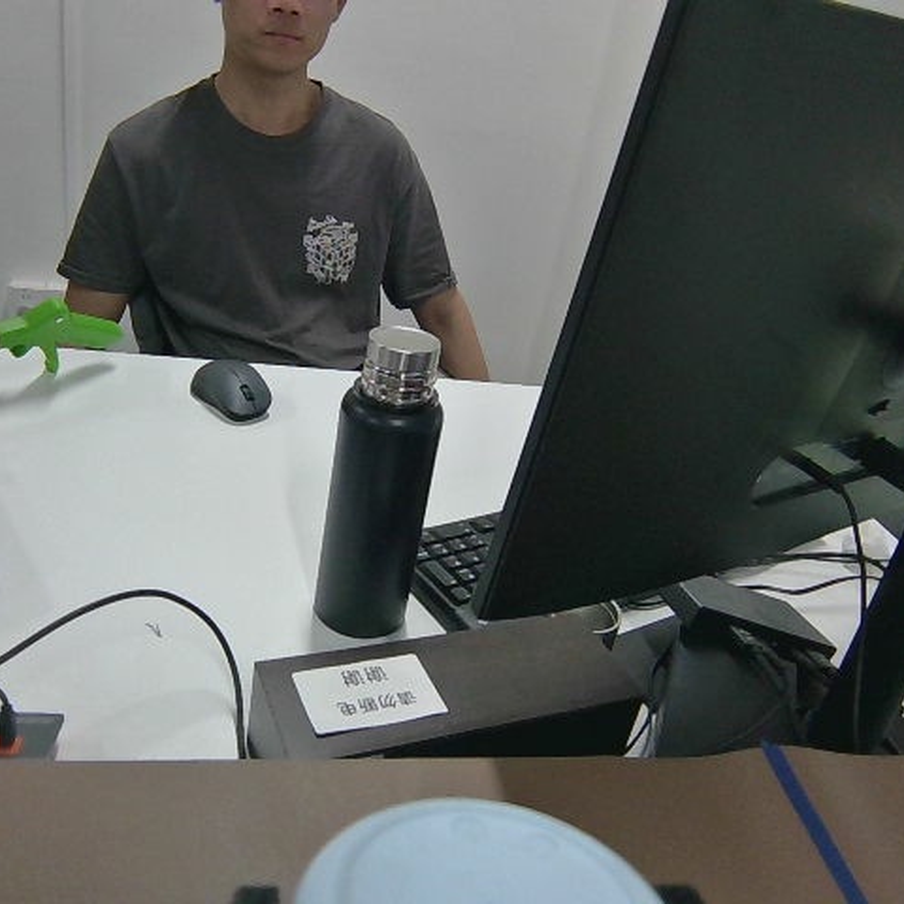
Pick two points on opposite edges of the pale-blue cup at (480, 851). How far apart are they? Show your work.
Physical span ~ 6.2 cm
Endpoints: (319, 851), (614, 851)
Apparent span = 614 - 319 = 295 px
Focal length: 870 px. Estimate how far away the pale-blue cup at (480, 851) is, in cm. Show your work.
Distance = focal length * physical span / apparent span = 870 * 6.2 / 295 = 18.3 cm
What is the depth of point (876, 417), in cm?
54.4
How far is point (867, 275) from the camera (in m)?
0.45
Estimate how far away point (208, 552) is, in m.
0.71
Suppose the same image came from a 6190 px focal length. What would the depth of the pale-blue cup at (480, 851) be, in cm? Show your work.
Distance = focal length * physical span / apparent span = 6190 * 6.2 / 295 = 130.1 cm
